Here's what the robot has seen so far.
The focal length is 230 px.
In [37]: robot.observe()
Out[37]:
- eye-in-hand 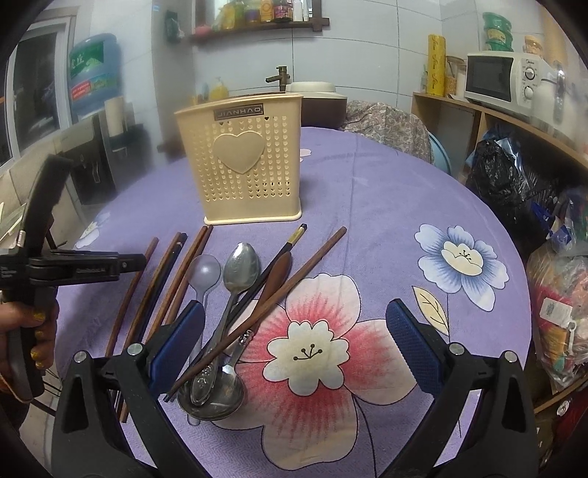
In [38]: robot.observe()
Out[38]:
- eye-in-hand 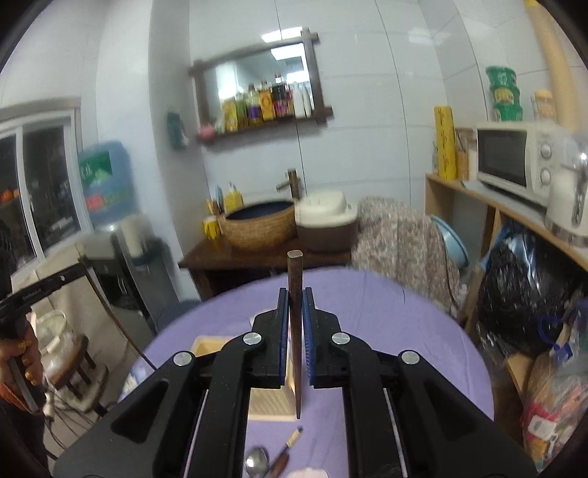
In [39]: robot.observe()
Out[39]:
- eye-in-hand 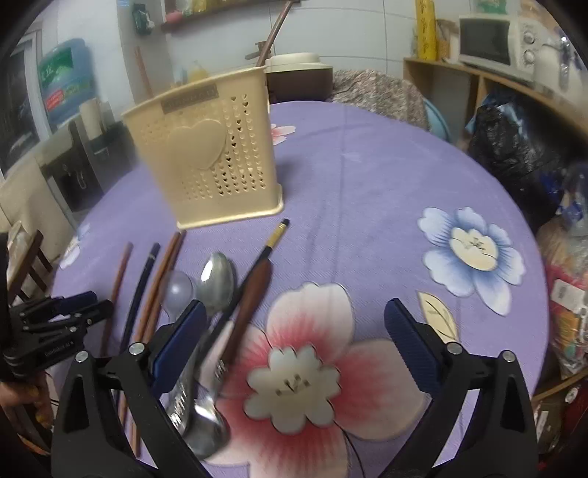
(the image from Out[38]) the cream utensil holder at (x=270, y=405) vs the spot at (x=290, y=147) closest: the cream utensil holder at (x=270, y=405)
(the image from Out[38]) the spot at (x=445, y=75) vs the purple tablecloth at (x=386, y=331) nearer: the purple tablecloth at (x=386, y=331)
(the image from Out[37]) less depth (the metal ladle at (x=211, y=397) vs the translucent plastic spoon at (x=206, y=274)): the metal ladle
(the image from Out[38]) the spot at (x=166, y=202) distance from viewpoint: 93.9 cm
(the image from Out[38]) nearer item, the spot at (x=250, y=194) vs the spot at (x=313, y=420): the spot at (x=313, y=420)
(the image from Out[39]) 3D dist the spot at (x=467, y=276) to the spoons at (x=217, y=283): 22.4 cm
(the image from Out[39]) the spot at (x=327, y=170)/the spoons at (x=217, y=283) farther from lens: the spot at (x=327, y=170)
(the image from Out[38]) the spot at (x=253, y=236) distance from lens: 91.0 cm
